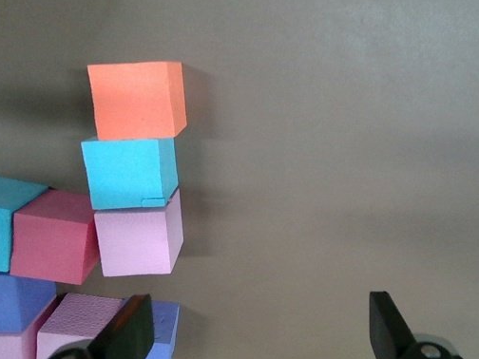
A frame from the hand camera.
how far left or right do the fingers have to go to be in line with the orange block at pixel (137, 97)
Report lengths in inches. 4.1 to the left
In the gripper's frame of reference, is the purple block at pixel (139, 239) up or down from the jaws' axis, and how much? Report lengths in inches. 0.9 down
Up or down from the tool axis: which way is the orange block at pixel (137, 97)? up
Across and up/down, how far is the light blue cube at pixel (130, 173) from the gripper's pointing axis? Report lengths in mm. 116 to the left / 37 up
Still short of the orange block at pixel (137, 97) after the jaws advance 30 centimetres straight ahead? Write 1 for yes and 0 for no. 0
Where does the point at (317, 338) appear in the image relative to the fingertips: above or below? below
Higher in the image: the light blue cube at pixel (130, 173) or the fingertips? the light blue cube at pixel (130, 173)
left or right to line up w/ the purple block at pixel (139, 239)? left
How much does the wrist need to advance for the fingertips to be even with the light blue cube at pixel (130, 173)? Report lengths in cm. 14.5
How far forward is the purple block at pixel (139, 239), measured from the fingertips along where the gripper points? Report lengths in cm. 15.0
